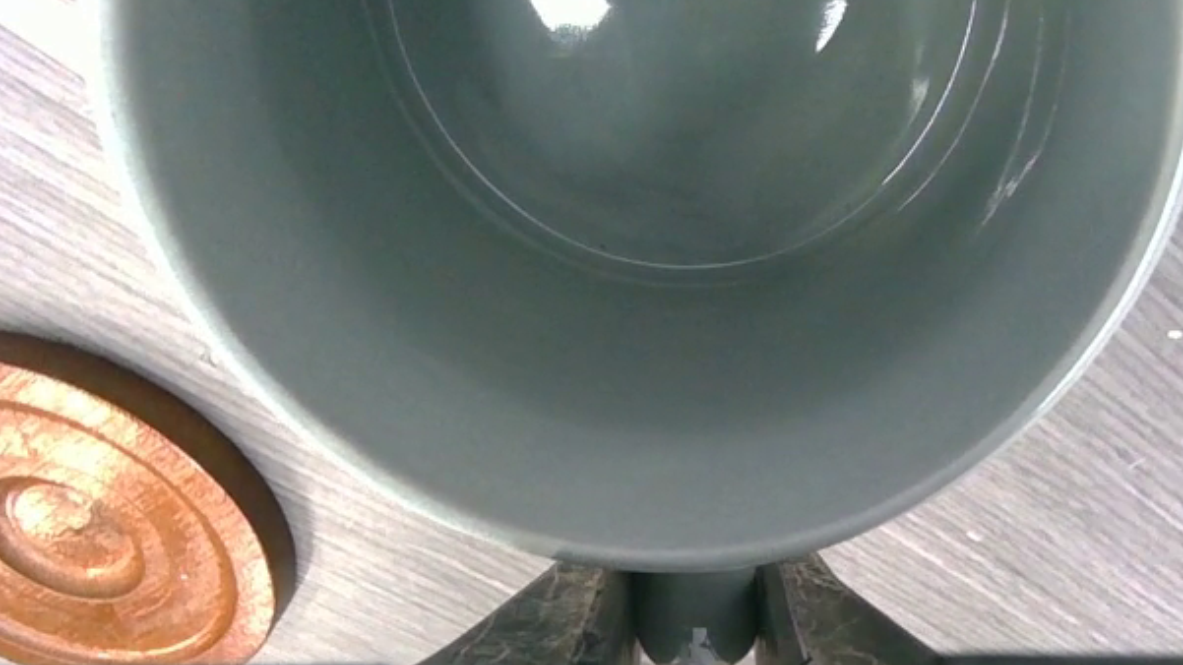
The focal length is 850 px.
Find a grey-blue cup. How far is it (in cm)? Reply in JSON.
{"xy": [656, 225], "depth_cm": 15.4}
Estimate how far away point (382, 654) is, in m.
0.242
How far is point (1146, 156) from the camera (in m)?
0.080
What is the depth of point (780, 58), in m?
0.141
